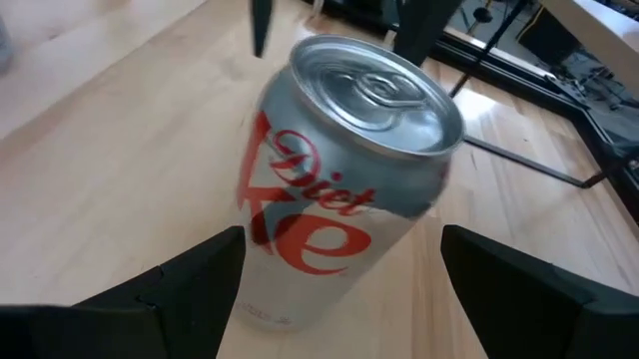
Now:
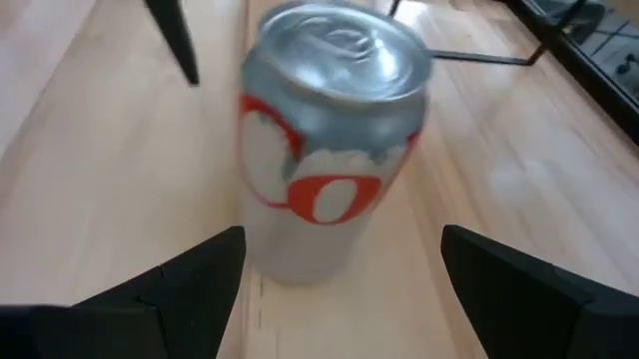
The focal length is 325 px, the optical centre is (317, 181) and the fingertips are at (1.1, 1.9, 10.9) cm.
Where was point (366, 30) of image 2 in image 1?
[406, 85]
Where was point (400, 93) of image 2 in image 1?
[423, 151]
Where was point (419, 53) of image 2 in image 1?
[454, 120]
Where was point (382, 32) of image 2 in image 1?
[422, 92]
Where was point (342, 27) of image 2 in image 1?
[383, 76]
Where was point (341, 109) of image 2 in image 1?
[360, 148]
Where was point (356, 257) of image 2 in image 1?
[334, 316]
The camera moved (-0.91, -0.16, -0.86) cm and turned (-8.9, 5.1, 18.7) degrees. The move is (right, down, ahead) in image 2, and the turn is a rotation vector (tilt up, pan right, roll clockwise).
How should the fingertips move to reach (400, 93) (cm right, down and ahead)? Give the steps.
In image 1: (423, 151)
Lens distortion: small
Corrected for the turn = (423, 151) rotated by (8.9, -5.1, -18.7) degrees = (372, 73)
Disparity in x = 372 - 400 = -28 px
Pixels from centre = 372 - 317 = 55 px
Depth = (focal length · move right - pixels from centre · move ahead) / disparity = (325 · (-0.91) - 55 · (-0.86)) / (-28) = (-295.75 - (-47.3)) / (-28) = -248.45 / (-28) = 8.9 cm
Right of the camera = (x - centre x) · depth / focal length = (400 - 317) · 8.9 / 325 = 2.3 cm
Down from the camera = (y - centre y) · depth / focal length = (93 - 181) · 8.9 / 325 = -2.4 cm
Offset = (right, down, depth) - fingertips = (2.3, -2.4, 8.9) - (1.1, 1.9, 10.9) = (1.2, -4.3, -2.0) cm
If I closed now, would that point be between the fingertips? no
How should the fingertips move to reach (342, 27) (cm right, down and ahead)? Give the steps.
In image 1: (383, 76)
Lens distortion: small
Corrected for the turn = (383, 76) rotated by (8.9, -5.1, -18.7) degrees = (310, 7)
Disparity in x = 310 - 342 = -32 px
Pixels from centre = 310 - 317 = -7 px
Depth = (focal length · move right - pixels from centre · move ahead) / disparity = (325 · (-0.91) - (-7) · (-0.86)) / (-32) = (-295.75 - 6.02) / (-32) = -301.77 / (-32) = 9.4 cm
Right of the camera = (x - centre x) · depth / focal length = (342 - 317) · 9.4 / 325 = 0.7 cm
Down from the camera = (y - centre y) · depth / focal length = (27 - 181) · 9.4 / 325 = -4.5 cm
Offset = (right, down, depth) - fingertips = (0.7, -4.5, 9.4) - (1.1, 1.9, 10.9) = (-0.4, -6.4, -1.5) cm
If I closed now, would that point be between the fingertips? no
